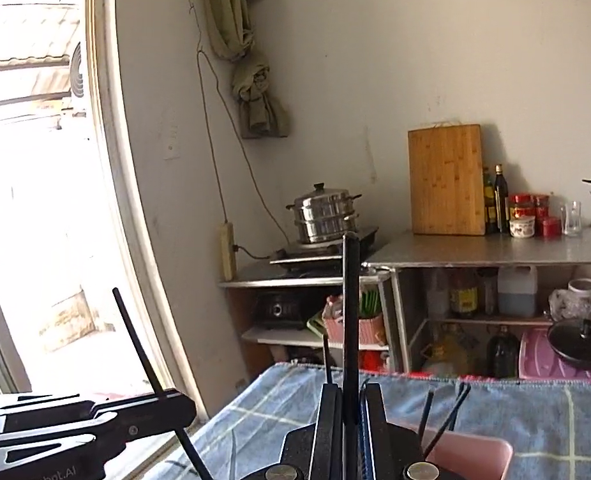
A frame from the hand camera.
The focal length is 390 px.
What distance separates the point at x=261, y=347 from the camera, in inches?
69.6 inches
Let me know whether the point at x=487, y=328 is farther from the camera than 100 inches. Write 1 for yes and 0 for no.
0
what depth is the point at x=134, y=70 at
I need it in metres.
1.331 metres
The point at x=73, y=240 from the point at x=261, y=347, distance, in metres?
2.650 metres
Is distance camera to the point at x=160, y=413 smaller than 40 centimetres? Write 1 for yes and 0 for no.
1
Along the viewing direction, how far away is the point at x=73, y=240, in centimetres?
340.6 centimetres
